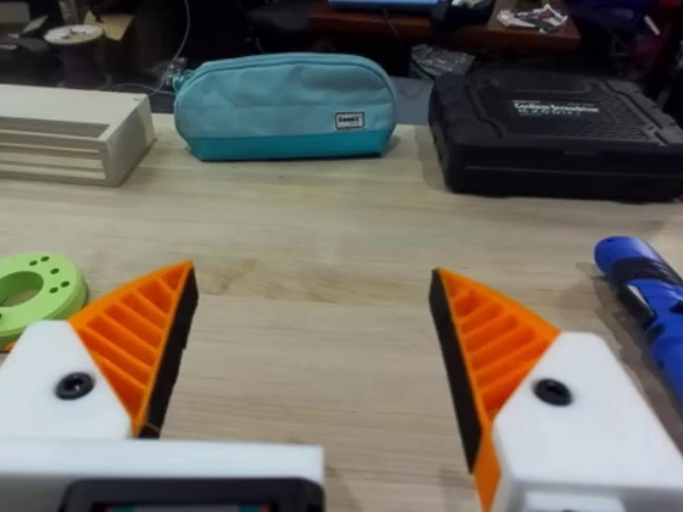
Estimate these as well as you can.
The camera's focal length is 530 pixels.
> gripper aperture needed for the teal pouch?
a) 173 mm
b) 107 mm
b
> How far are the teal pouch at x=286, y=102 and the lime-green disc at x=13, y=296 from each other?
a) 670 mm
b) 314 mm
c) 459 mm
b
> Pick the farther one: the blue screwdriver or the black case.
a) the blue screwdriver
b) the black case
b
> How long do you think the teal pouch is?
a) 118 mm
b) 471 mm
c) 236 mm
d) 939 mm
c
